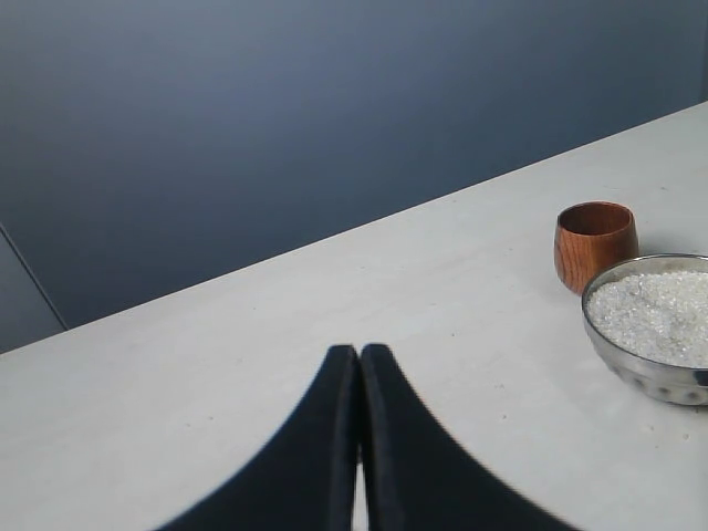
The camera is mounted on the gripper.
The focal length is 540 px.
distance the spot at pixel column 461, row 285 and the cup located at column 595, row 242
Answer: ~0.160 m
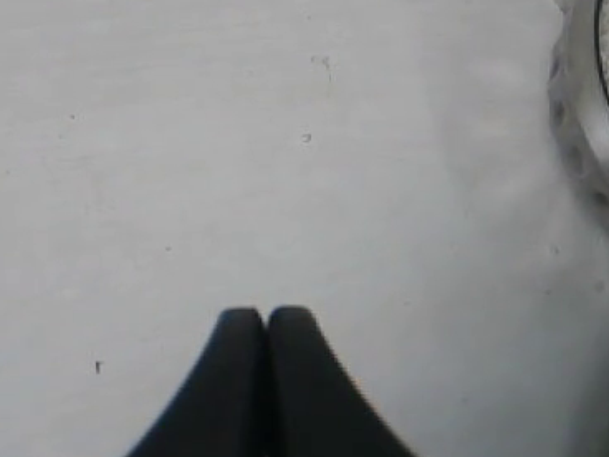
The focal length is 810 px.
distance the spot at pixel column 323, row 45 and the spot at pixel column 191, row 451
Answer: ~0.259 m
